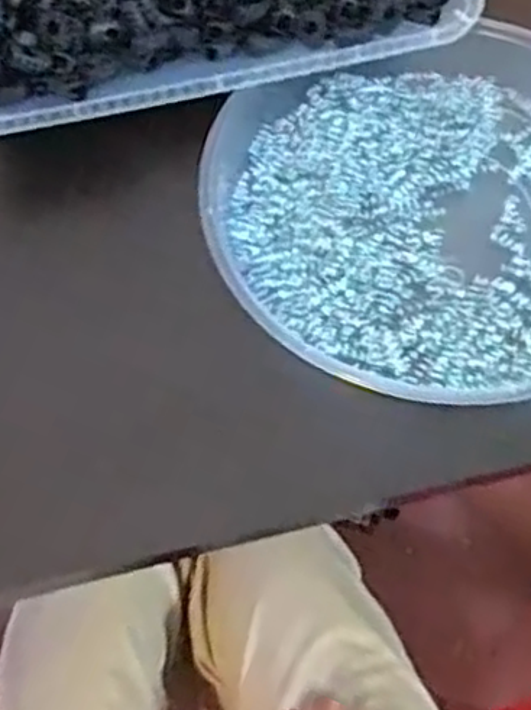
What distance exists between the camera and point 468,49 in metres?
0.524

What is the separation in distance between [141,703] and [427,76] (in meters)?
0.409

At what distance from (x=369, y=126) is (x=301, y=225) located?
3.10 inches

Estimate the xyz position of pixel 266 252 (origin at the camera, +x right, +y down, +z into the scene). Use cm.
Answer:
(0.1, -5.1, 44.6)

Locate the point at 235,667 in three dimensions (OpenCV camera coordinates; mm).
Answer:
(-18, 192, 590)

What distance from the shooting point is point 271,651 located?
57.0 centimetres

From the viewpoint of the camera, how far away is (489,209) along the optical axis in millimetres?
464

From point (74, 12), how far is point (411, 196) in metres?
0.205

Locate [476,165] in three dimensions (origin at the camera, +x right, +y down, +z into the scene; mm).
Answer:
(114, -102, 478)

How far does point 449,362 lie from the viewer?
41.8cm

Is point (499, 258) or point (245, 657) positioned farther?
point (245, 657)

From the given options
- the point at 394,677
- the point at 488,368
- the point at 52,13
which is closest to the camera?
the point at 488,368

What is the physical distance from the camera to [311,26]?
0.467 metres

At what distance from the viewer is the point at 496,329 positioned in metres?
0.427

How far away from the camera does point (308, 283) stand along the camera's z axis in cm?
44.0

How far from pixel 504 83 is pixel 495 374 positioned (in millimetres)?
194

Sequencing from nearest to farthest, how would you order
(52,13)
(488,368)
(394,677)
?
(488,368)
(52,13)
(394,677)

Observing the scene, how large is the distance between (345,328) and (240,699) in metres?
0.269

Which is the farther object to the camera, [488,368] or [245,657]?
[245,657]

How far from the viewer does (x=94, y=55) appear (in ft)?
1.538

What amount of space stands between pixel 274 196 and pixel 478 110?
5.17 inches

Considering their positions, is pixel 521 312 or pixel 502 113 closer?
pixel 521 312

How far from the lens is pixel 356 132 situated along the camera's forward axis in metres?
0.487
